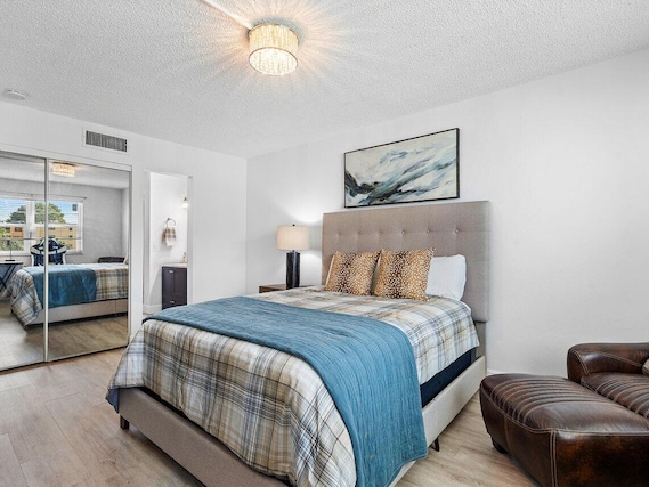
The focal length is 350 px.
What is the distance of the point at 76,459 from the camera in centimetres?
184

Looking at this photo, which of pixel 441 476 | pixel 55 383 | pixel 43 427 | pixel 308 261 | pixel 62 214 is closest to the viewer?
pixel 441 476

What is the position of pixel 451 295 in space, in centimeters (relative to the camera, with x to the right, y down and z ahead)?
(102, 42, 288)

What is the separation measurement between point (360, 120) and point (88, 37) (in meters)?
2.40

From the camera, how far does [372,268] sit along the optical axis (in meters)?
3.13

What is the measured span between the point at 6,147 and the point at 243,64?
94.8 inches

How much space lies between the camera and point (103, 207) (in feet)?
12.2

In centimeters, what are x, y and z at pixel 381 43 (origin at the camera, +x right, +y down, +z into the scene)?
(36, -128, 226)

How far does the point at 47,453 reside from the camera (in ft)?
6.15

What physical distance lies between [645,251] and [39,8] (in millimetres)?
3963

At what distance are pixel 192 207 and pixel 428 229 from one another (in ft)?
9.90

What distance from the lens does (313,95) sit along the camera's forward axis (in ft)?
9.93

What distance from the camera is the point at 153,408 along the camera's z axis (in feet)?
6.10

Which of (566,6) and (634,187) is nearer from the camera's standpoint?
(566,6)

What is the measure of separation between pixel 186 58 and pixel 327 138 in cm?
206

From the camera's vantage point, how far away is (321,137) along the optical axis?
420 cm

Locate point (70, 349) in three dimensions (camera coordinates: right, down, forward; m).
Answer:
(-2.61, 1.09, 3.48)

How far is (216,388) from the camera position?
1.58m

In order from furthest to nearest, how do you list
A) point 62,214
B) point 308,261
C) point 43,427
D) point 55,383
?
point 308,261, point 62,214, point 55,383, point 43,427

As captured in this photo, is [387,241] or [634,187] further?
[387,241]

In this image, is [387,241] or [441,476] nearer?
[441,476]

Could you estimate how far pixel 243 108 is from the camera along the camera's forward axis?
10.9 ft

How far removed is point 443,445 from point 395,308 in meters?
0.82
